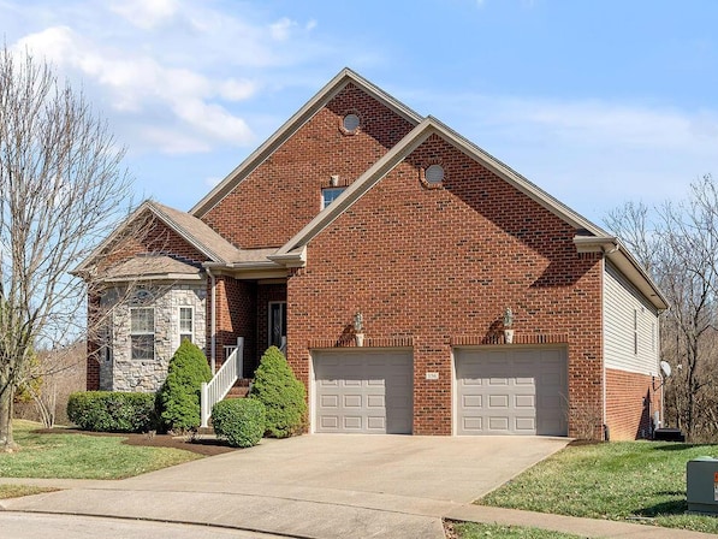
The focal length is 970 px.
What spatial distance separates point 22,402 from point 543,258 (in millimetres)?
23645

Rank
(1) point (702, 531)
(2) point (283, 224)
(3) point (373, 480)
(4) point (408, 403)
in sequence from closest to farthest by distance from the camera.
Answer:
(1) point (702, 531) < (3) point (373, 480) < (4) point (408, 403) < (2) point (283, 224)

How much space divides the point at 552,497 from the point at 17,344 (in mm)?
12807

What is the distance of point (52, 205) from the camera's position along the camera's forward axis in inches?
839

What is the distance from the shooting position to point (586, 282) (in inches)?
864

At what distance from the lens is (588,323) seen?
71.7ft

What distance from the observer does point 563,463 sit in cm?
1734

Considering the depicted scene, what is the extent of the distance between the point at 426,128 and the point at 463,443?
7538 millimetres

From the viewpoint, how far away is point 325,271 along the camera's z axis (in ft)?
80.5

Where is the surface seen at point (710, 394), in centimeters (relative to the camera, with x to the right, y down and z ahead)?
(1505, 533, 4165)

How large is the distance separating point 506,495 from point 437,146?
444 inches

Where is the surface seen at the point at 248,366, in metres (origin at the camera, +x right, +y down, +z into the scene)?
(-3.12, 2.73, 27.54)

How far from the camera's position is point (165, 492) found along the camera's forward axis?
50.3ft

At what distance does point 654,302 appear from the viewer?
33650 millimetres

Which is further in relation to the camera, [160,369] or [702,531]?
[160,369]

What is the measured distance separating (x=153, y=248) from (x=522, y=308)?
1095 cm

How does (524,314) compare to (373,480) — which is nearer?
(373,480)

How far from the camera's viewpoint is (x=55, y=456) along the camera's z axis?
19792 mm

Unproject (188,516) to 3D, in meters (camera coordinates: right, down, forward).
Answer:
(-2.39, 3.45, 13.63)

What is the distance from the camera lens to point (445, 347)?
23.1 m

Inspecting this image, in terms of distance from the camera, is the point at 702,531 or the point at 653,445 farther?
the point at 653,445

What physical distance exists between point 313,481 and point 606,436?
835 centimetres

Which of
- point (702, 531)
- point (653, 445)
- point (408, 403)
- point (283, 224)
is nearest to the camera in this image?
point (702, 531)
